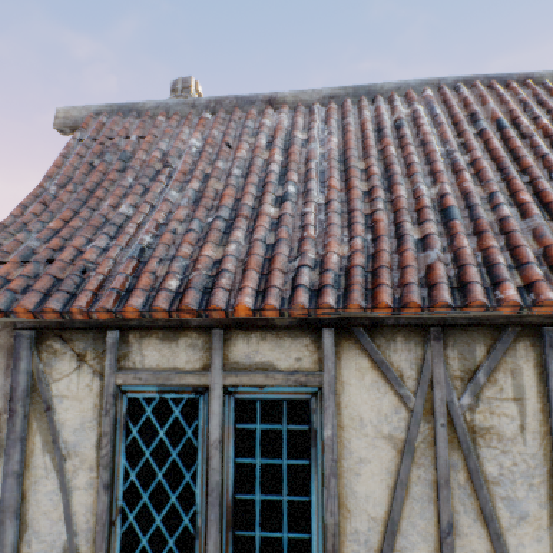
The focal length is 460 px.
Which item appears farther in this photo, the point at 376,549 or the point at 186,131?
the point at 186,131

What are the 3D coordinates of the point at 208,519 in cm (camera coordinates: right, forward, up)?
(-50, 335, -178)

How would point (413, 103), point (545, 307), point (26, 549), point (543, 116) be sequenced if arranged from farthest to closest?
point (413, 103) → point (543, 116) → point (26, 549) → point (545, 307)

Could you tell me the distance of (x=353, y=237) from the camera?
3677 mm

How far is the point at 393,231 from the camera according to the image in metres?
3.75

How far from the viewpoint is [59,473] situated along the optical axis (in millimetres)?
3562

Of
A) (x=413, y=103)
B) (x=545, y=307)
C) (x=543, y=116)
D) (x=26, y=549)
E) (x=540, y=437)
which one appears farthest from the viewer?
(x=413, y=103)

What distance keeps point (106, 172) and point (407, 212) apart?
338 centimetres

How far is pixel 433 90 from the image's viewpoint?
5.77 metres

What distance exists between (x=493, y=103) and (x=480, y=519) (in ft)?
14.2

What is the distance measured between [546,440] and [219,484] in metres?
2.35

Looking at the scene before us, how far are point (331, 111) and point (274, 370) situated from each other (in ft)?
11.7

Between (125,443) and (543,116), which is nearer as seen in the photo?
(125,443)

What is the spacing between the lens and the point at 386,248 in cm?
352

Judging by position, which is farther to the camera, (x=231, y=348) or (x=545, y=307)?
(x=231, y=348)

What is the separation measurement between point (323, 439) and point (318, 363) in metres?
0.55

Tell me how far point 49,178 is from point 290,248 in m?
3.21

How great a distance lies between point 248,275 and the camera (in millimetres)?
3390

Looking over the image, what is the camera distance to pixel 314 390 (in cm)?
344

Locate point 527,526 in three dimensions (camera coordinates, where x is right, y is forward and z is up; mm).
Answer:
(1723, 3111, -1711)

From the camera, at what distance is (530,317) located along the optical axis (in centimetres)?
328

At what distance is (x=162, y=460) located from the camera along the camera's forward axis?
3.50 metres

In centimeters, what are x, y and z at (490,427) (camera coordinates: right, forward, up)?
(153, 324, -108)
